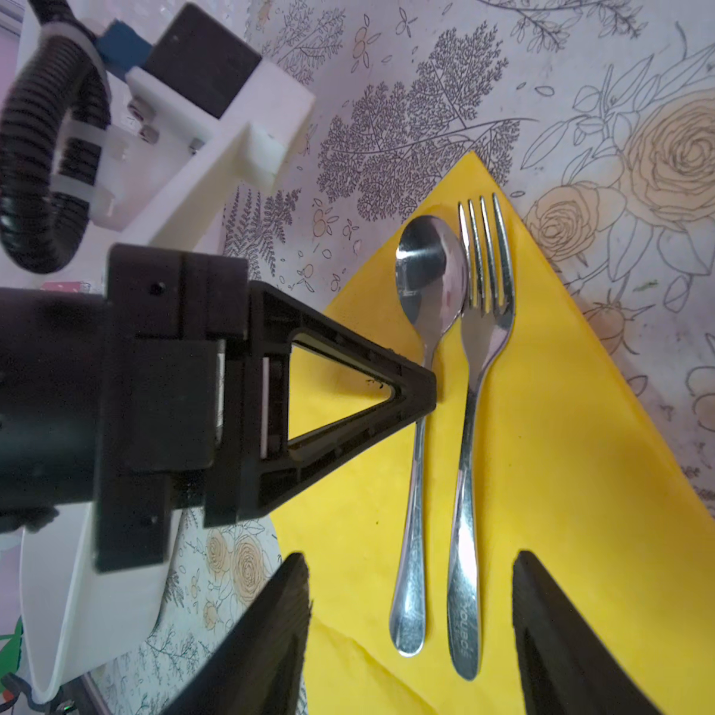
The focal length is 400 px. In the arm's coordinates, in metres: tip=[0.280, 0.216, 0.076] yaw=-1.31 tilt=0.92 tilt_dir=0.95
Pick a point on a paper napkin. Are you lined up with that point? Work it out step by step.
Paper napkin: pixel (587, 471)
Spot straight below the gripper: (516, 529)
Gap right in the image ≈ 0.026 m
Gap up in the image ≈ 0.020 m
Image right, in the arm's axes = (cos(yaw), sin(yaw)) = (cos(-1.31), sin(-1.31)) = (0.258, -0.966)
Image up, in the arm's axes = (-sin(yaw), cos(yaw)) = (0.966, 0.258)
Move = gap right · image right + gap up · image up = 0.026 · (0.258, -0.966) + 0.020 · (0.966, 0.258) = (0.026, -0.020) m
New position = tip + move = (0.280, 0.216) + (0.026, -0.020) = (0.306, 0.196) m
Distance to move = √(0.026² + (-0.020)²) = 0.033 m
Lined up (within 0.02 m)? 0.033 ≥ 0.02, so no
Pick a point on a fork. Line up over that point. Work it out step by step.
Fork: pixel (469, 433)
Spot straight below the gripper: (516, 529)
Gap right in the image ≈ -0.015 m
Gap up in the image ≈ 0.031 m
Image right, in the arm's axes = (cos(yaw), sin(yaw)) = (cos(-1.31), sin(-1.31)) = (0.258, -0.966)
Image up, in the arm's axes = (-sin(yaw), cos(yaw)) = (0.966, 0.258)
Move = gap right · image right + gap up · image up = -0.015 · (0.258, -0.966) + 0.031 · (0.966, 0.258) = (0.026, 0.022) m
New position = tip + move = (0.280, 0.216) + (0.026, 0.022) = (0.306, 0.238) m
Distance to move = √(0.026² + 0.022²) = 0.034 m
Lined up already (within 0.02 m)? 0.034 ≥ 0.02, so no
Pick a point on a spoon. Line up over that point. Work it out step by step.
Spoon: pixel (417, 433)
Spot straight below the gripper: (516, 529)
Gap right in the image ≈ -0.041 m
Gap up in the image ≈ 0.030 m
Image right, in the arm's axes = (cos(yaw), sin(yaw)) = (cos(-1.31), sin(-1.31)) = (0.258, -0.966)
Image up, in the arm's axes = (-sin(yaw), cos(yaw)) = (0.966, 0.258)
Move = gap right · image right + gap up · image up = -0.041 · (0.258, -0.966) + 0.030 · (0.966, 0.258) = (0.018, 0.047) m
New position = tip + move = (0.280, 0.216) + (0.018, 0.047) = (0.298, 0.263) m
Distance to move = √(0.018² + 0.047²) = 0.050 m
Lined up already (within 0.02 m)? 0.050 ≥ 0.02, so no
